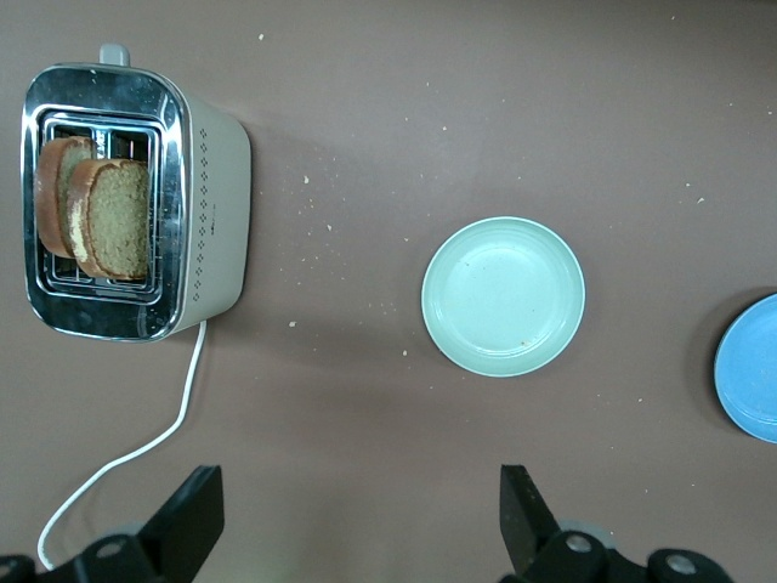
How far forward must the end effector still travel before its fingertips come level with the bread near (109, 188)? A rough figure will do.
About 10 in.
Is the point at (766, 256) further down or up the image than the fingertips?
Up.
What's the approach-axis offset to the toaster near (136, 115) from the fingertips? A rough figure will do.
About 10 in.
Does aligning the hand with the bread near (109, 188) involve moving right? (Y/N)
N.
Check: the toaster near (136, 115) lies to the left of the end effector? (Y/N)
Y.
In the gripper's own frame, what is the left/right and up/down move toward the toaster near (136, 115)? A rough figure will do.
Left by 8 in, then up by 8 in.
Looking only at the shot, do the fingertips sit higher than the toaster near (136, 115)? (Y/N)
N.
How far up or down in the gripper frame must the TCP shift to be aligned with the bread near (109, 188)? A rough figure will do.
Up by 5 in.
